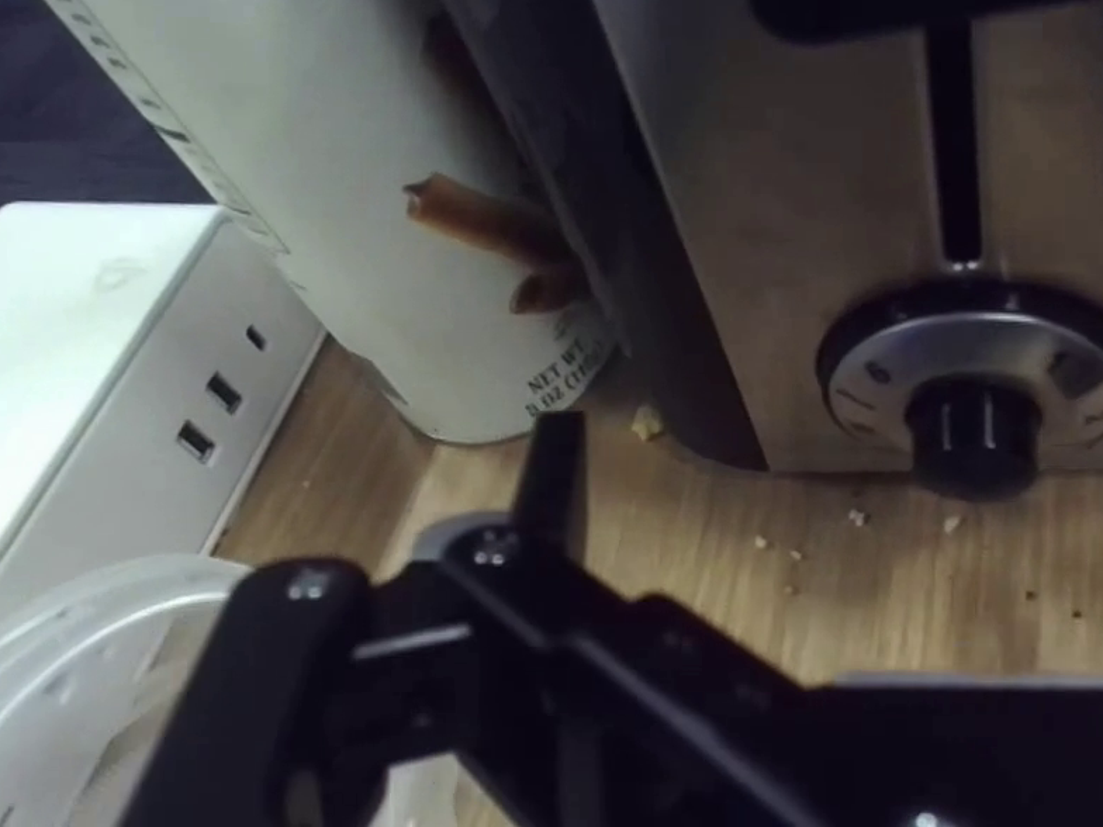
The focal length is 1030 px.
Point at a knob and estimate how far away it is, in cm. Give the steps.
Location: (977, 440)
Edges: (910, 438), (1037, 438)
Apparent size = 1037 - 910 = 127 px
Actual size ≈ 2.0 cm
Distance from the camera = focal length × actual size / apparent size = 1030 × 2.0 / 127 = 16.2 cm
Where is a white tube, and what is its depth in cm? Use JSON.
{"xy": [303, 124], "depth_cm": 17.2}
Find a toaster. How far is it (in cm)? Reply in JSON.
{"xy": [1062, 138], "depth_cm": 13.4}
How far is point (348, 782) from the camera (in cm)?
10.5
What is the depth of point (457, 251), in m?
0.205
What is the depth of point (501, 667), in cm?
10.9
